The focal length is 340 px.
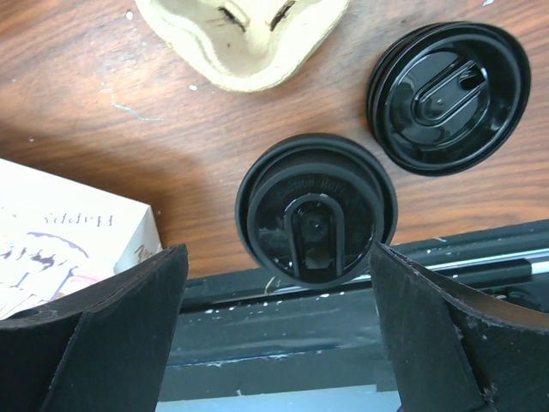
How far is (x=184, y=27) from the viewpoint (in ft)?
0.60

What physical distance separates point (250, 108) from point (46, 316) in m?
0.21

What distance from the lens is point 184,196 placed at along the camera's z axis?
29.1 centimetres

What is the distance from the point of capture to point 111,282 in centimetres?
9.9

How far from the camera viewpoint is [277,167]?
16.8 centimetres

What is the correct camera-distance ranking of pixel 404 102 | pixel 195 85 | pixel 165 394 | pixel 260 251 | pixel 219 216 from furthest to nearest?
pixel 165 394, pixel 219 216, pixel 195 85, pixel 404 102, pixel 260 251

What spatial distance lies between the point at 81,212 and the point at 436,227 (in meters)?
0.27

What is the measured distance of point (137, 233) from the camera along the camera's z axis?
23.7 centimetres

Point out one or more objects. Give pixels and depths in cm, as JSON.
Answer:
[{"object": "desk", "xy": [77, 112], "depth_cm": 27.2}, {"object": "loose black lid", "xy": [446, 99], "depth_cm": 21.2}]

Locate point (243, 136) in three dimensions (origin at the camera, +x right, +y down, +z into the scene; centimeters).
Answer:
(-3.0, -5.9, 26.7)

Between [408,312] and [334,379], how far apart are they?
27.6cm

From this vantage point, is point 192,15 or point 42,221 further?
point 42,221

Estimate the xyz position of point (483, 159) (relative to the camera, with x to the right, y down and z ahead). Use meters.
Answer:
(0.131, -0.034, 0.217)

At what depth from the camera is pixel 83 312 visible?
7.6cm

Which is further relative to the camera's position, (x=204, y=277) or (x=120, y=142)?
(x=204, y=277)

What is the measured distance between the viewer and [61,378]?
6.5 centimetres

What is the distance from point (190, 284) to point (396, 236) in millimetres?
196

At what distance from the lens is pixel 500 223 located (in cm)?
27.3
